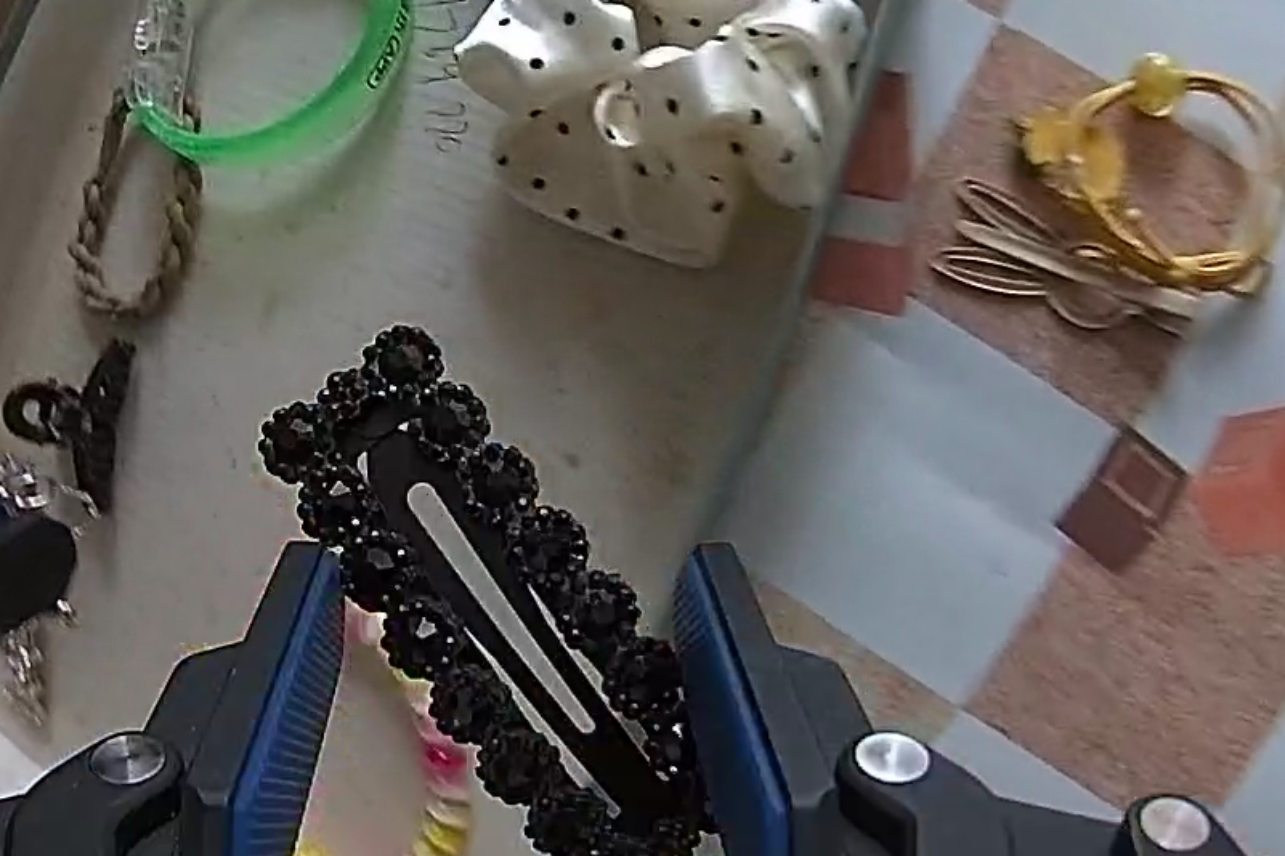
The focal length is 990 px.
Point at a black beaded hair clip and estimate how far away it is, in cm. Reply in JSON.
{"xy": [392, 422], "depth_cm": 12.2}
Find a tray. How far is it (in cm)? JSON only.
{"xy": [632, 379], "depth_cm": 19.9}
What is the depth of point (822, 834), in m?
0.070
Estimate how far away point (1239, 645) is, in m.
0.153
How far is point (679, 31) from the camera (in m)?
0.189
